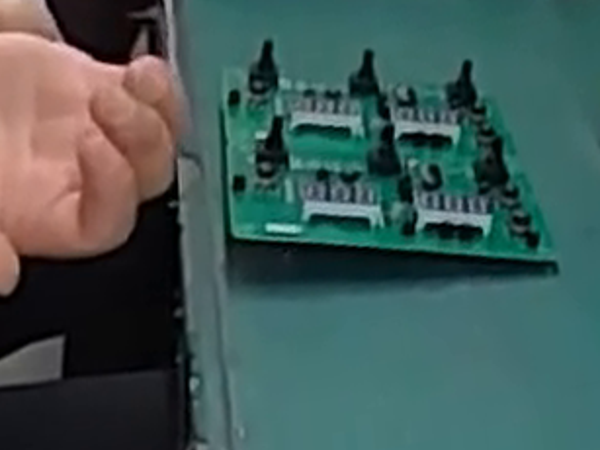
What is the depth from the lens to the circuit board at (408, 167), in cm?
84.2
